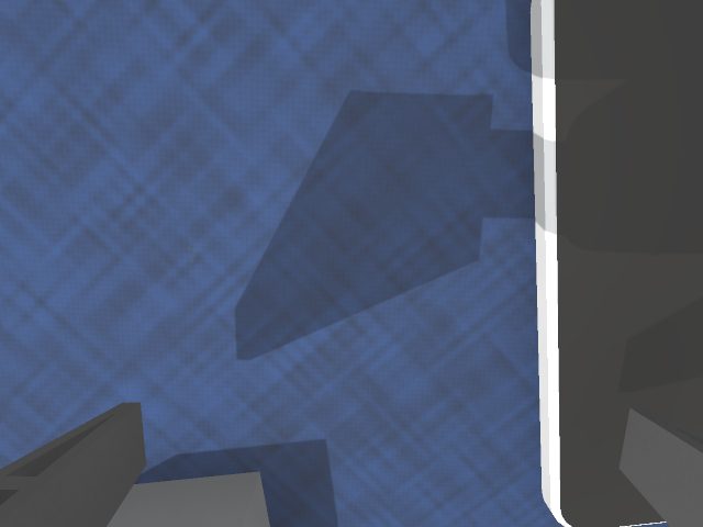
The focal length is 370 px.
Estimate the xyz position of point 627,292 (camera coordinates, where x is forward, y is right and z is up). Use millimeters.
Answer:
(93, 70, -7)

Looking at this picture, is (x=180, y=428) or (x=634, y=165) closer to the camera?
(x=634, y=165)

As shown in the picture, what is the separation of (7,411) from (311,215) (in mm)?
107

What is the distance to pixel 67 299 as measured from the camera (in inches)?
3.98

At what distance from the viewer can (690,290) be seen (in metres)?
0.093

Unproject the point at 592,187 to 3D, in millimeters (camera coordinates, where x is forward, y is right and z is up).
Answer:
(88, 58, 18)

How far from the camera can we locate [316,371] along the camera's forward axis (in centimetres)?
10.6

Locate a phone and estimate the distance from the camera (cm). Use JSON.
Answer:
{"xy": [615, 239], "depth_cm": 9.1}

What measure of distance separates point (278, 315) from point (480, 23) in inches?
3.54

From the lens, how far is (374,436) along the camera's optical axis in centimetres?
11.0

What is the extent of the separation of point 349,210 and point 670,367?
9.5 cm

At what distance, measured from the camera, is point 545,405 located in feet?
0.339

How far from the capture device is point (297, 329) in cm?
10.3

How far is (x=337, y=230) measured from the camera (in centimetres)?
9.8

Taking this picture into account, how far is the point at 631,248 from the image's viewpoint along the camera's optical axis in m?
0.091

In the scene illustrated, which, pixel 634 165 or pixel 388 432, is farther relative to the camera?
pixel 388 432

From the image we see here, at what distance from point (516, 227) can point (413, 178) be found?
31mm
